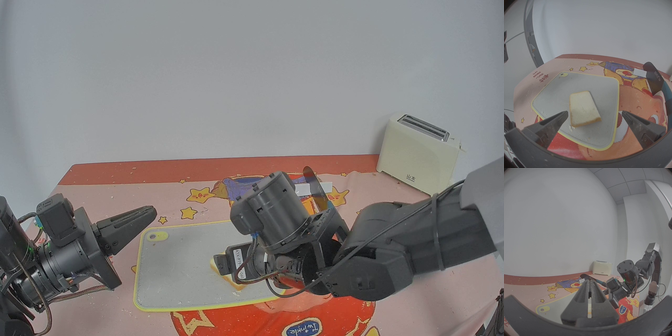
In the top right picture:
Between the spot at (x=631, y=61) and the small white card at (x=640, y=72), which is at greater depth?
spot at (x=631, y=61)

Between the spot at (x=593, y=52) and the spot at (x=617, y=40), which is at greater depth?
spot at (x=593, y=52)

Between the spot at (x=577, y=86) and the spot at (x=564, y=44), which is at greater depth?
spot at (x=564, y=44)

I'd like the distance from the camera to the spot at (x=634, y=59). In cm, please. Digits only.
27.7

